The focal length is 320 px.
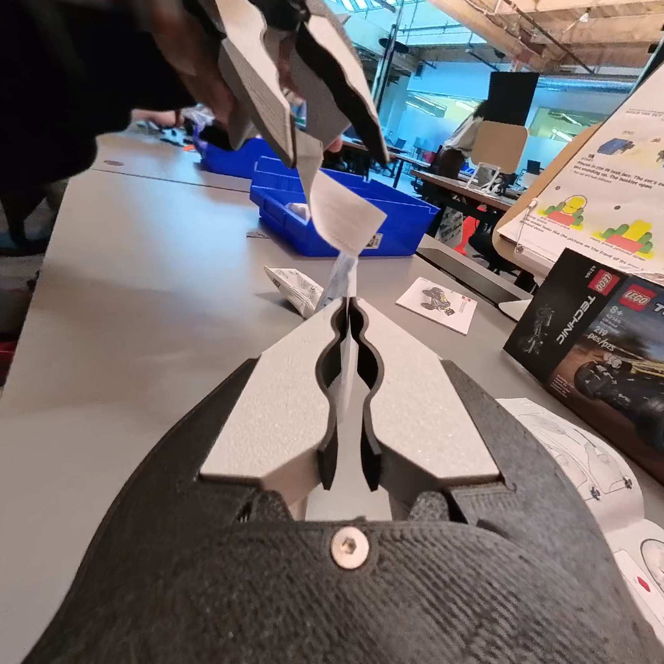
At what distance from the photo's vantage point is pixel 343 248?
0.169 m

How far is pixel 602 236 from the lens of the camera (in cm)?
38.7

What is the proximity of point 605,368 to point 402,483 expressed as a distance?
0.335 metres

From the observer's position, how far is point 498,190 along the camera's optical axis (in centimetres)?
213.9

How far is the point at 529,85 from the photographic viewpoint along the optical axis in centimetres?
153.7

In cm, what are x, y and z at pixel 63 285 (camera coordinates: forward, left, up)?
(30.1, 24.3, 4.2)

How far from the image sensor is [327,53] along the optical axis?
0.191 meters

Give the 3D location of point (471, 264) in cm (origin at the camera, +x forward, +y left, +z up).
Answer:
(71.5, -32.8, 15.8)

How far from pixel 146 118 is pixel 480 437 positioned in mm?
1371

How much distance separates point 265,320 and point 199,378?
10.2cm

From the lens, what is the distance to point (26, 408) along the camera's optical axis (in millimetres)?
198

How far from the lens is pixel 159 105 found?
0.869 feet

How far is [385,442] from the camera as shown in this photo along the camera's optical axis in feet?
0.230

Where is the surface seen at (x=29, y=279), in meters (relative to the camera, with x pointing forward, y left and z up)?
(1.461, 1.322, 0.232)

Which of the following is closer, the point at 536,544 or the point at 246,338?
the point at 536,544

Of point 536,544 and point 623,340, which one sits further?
point 623,340

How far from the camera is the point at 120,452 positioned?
188 mm

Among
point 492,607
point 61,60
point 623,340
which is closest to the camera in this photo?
point 492,607

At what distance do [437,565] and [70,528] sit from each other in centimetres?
18.2

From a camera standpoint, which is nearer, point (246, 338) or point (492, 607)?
point (492, 607)

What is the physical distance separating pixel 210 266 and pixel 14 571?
0.317 metres

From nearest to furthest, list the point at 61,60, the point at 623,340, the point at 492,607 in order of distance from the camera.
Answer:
1. the point at 492,607
2. the point at 61,60
3. the point at 623,340

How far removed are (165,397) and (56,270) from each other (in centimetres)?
20.5
